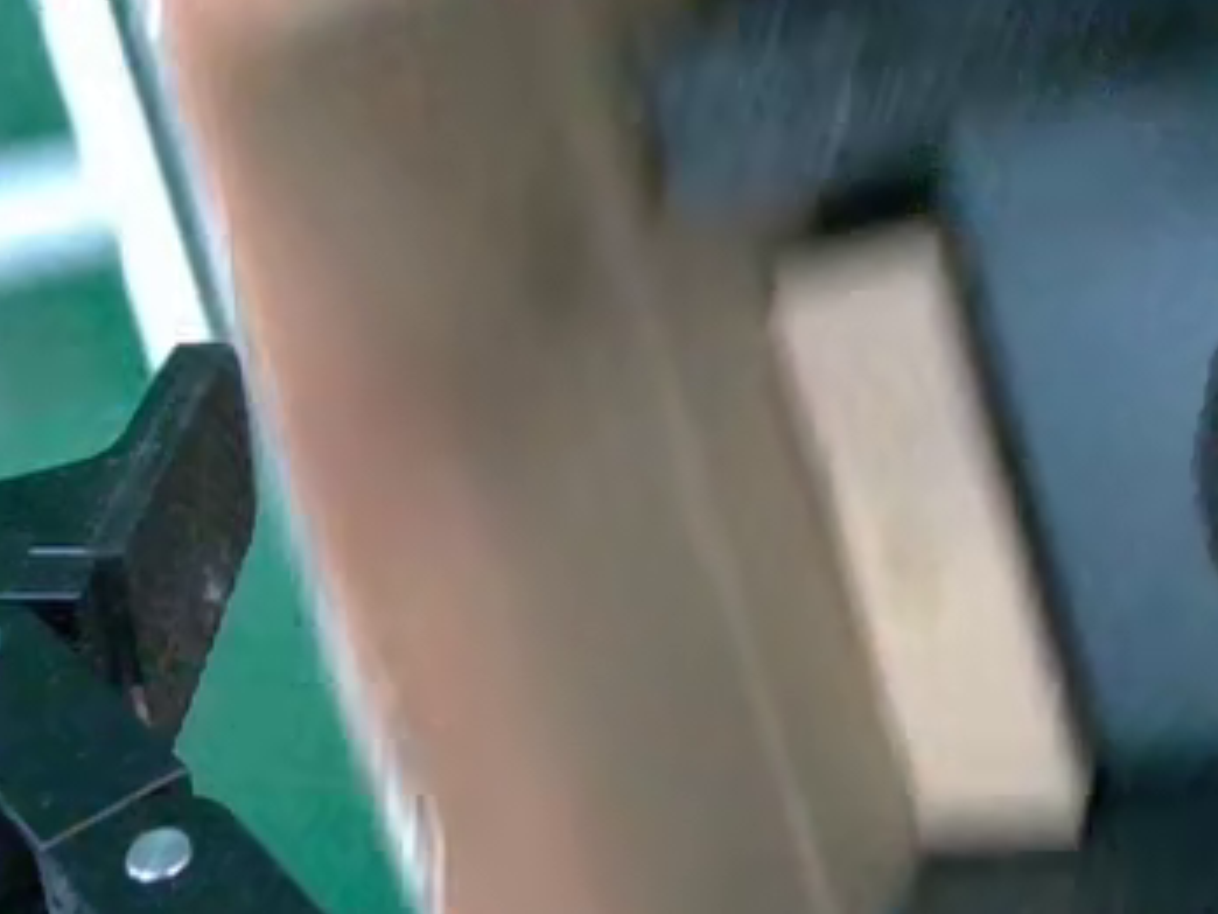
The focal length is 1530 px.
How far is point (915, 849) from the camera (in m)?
0.445
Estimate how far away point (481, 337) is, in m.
0.291
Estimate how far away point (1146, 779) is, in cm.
45.3
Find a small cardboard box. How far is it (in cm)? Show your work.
Location: (915, 541)
Opposite edges: (848, 238), (1015, 849)
Apparent span = √((1015 − 848)² + (849 − 238)²) = 633 px
Actual span ≈ 18.8 cm
Depth = focal length × actual span / apparent span = 1530 × 18.8 / 633 = 45.4 cm
